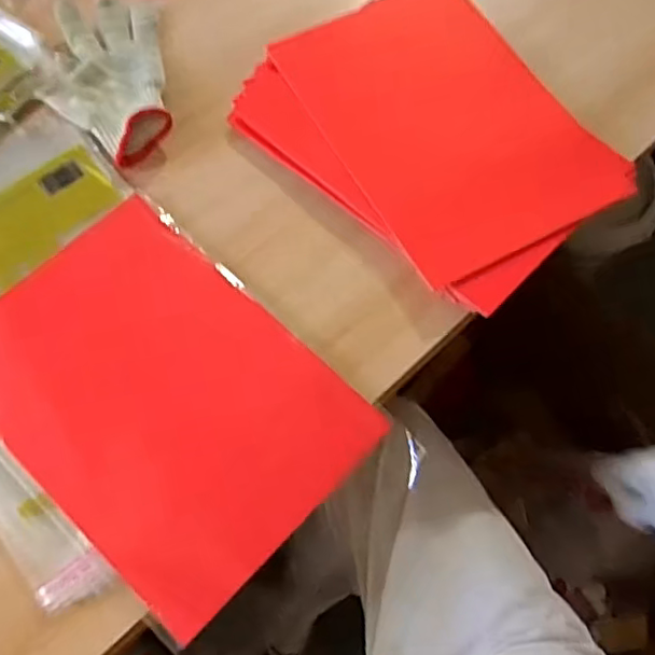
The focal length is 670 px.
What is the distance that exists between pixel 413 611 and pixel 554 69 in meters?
0.579

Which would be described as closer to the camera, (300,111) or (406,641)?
(406,641)

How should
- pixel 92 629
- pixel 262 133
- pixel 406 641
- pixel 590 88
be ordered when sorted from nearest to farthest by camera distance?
pixel 92 629 < pixel 406 641 < pixel 262 133 < pixel 590 88

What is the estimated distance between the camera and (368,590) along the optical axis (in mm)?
579

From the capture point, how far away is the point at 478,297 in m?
0.537

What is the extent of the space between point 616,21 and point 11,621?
80.6cm

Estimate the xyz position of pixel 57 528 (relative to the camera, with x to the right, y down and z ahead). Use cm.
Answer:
(-18.9, 14.1, 46.7)

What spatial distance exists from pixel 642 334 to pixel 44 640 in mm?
762

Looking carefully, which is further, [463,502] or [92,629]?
[463,502]

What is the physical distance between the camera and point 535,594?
0.531 metres

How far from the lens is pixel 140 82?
621 millimetres

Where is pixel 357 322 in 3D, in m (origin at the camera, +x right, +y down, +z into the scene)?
(0.024, -0.004, 0.539)

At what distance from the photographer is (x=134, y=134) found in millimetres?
582

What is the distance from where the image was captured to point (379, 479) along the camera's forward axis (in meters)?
0.597

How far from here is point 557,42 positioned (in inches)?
29.78

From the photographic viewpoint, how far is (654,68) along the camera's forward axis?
69.0 centimetres

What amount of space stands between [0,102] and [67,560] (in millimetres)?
408

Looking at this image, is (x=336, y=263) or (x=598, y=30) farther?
(x=598, y=30)

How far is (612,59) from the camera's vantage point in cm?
71.9

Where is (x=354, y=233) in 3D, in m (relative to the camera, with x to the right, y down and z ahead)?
(0.023, -0.078, 0.559)

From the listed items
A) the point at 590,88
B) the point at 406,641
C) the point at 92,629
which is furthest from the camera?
the point at 590,88

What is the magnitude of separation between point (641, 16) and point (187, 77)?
19.38 inches

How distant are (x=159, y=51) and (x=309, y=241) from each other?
0.844 feet
